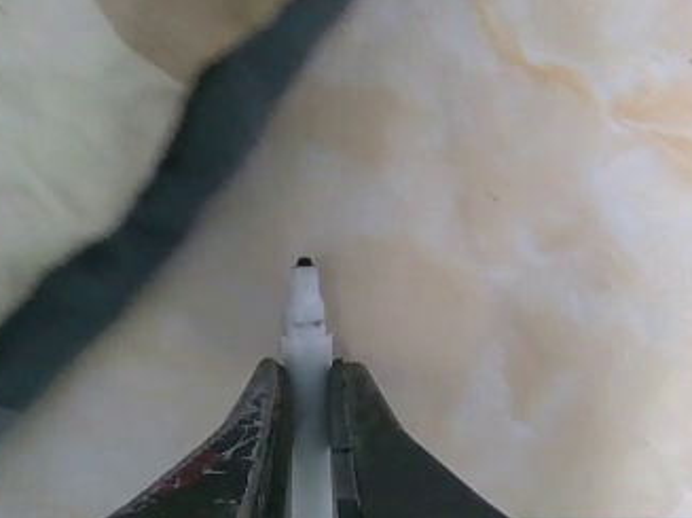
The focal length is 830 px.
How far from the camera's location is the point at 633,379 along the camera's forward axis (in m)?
0.147

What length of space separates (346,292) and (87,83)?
58 mm

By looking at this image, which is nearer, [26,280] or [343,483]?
[343,483]

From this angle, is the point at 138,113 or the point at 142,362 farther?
the point at 142,362

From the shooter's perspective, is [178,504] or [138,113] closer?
[178,504]

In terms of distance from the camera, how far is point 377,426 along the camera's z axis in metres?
0.112

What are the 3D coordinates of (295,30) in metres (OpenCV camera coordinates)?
(-0.008, -0.035, 0.128)

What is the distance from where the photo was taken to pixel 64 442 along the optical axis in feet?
0.513

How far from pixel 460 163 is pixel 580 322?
0.035 metres

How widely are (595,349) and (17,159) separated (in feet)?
0.334

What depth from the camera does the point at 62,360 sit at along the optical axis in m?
0.147

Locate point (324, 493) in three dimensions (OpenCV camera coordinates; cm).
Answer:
(-0.3, 3.7, 13.2)

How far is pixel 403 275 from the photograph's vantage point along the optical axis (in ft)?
0.491

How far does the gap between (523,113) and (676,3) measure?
0.032 metres

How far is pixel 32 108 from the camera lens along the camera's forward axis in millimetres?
124

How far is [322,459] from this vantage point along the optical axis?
0.434 ft

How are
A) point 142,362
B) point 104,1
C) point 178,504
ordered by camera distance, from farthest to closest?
1. point 142,362
2. point 104,1
3. point 178,504

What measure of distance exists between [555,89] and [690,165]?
0.027 metres

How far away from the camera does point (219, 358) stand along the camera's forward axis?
153 millimetres

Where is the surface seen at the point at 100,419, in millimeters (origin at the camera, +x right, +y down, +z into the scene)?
(-46, 30, 156)

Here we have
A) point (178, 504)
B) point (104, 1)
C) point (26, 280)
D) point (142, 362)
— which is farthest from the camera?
point (142, 362)

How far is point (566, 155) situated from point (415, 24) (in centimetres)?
3.5

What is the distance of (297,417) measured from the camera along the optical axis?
116 millimetres
